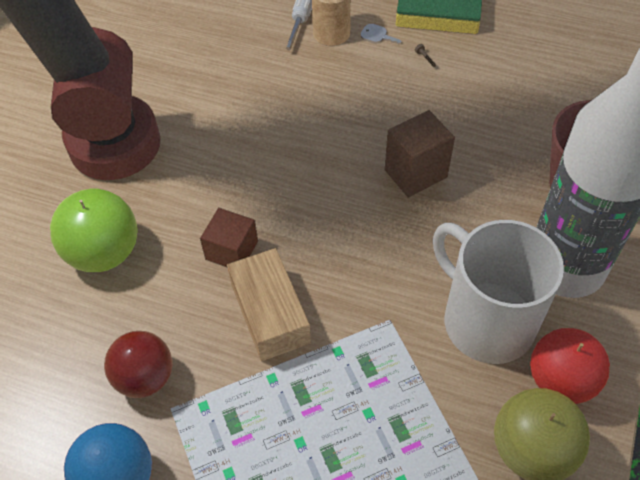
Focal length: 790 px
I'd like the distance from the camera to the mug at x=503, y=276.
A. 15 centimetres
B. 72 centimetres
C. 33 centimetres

B

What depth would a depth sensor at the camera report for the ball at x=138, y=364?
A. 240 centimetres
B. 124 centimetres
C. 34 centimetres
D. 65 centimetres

D

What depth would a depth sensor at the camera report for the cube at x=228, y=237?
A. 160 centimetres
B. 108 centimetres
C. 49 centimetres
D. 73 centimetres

D

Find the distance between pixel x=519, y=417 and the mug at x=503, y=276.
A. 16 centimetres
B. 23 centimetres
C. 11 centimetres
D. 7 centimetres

A

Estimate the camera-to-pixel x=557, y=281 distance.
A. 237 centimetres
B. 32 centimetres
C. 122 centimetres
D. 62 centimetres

D

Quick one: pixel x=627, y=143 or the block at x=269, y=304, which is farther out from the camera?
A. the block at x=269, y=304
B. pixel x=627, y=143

A

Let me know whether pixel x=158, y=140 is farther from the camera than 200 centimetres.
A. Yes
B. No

B

